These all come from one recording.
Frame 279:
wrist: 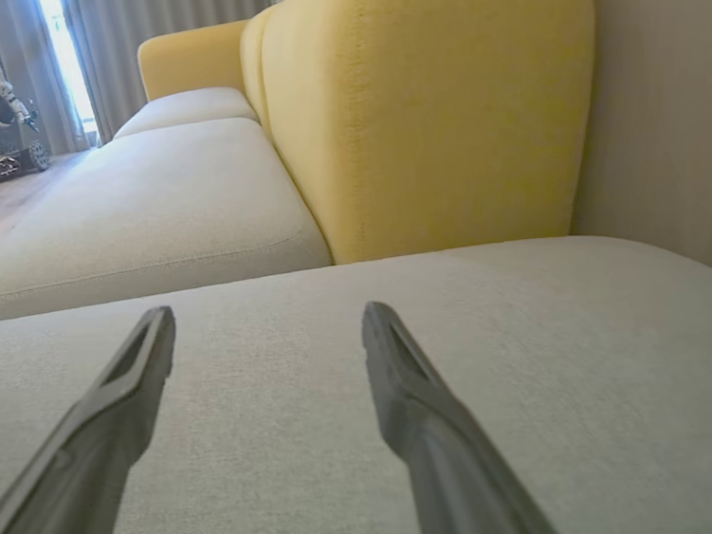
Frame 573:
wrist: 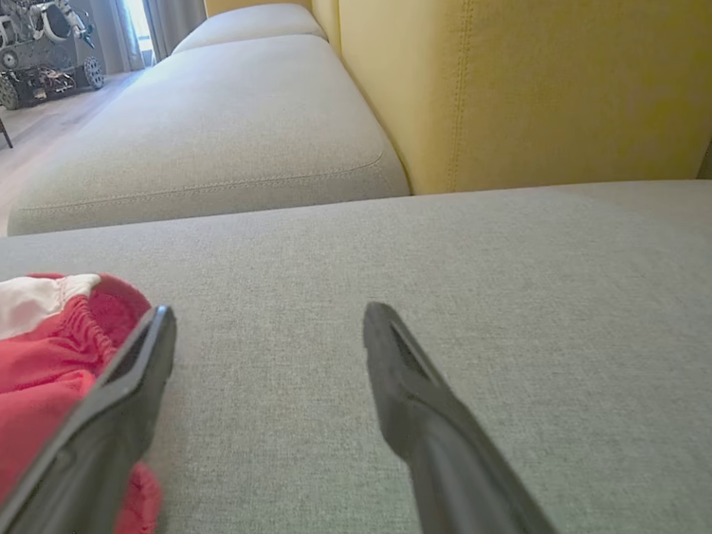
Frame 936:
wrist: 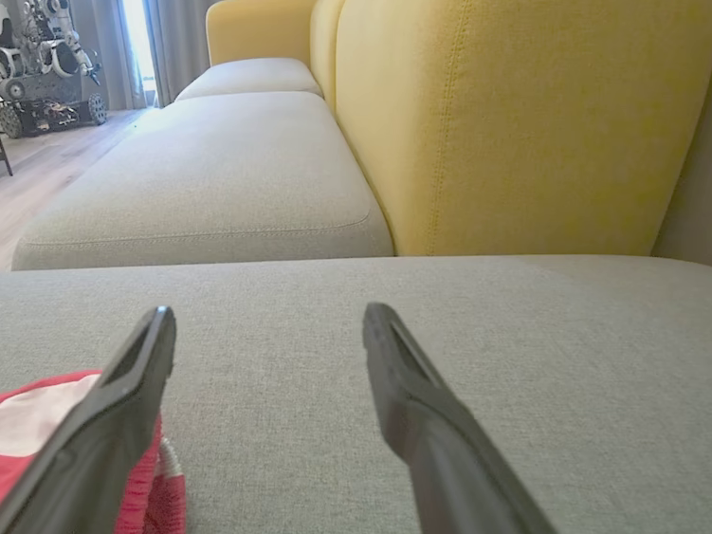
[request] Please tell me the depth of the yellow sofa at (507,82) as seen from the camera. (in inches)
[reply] 21.0
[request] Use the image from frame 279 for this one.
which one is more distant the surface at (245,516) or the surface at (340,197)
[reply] surface at (340,197)
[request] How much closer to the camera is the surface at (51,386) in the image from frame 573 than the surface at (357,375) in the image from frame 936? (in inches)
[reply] 6.2
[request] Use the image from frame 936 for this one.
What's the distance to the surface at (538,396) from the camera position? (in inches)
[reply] 11.8
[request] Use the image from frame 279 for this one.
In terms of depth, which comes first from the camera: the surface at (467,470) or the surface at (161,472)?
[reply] surface at (467,470)
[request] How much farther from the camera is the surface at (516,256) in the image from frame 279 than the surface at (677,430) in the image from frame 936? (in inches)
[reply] 7.9
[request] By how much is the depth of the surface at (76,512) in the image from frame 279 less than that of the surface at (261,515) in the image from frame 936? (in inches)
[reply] 6.3
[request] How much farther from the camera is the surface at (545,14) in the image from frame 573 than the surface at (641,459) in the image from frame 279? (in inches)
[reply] 8.9
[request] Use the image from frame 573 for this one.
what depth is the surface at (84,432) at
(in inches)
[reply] 2.6
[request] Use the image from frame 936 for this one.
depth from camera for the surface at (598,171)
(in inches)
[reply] 23.3
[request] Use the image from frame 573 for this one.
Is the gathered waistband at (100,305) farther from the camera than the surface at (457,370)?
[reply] No
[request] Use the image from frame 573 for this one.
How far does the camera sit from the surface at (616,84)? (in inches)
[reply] 20.7
